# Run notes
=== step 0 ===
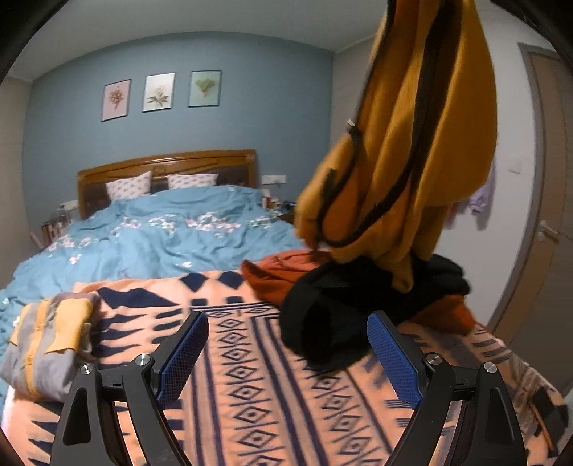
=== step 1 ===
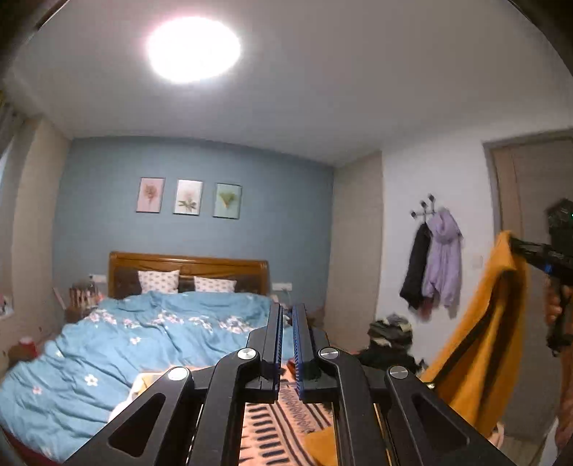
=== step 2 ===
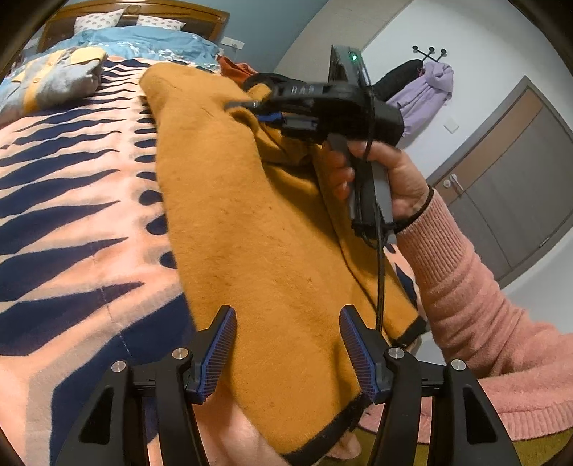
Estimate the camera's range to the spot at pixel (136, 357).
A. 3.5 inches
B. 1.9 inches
A. 3.5 inches
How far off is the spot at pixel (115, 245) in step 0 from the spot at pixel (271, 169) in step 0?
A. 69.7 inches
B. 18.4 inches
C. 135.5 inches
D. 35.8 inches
A. 69.7 inches
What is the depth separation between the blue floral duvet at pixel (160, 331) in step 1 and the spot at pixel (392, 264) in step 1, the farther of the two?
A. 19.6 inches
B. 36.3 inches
B. 36.3 inches
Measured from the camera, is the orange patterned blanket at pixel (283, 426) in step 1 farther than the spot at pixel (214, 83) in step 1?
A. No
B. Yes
A. No
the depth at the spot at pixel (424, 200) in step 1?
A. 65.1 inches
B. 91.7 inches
A. 65.1 inches
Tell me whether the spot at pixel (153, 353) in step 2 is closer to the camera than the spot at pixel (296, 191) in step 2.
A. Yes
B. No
A. Yes
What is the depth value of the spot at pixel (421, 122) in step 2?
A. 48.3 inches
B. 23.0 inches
A. 48.3 inches
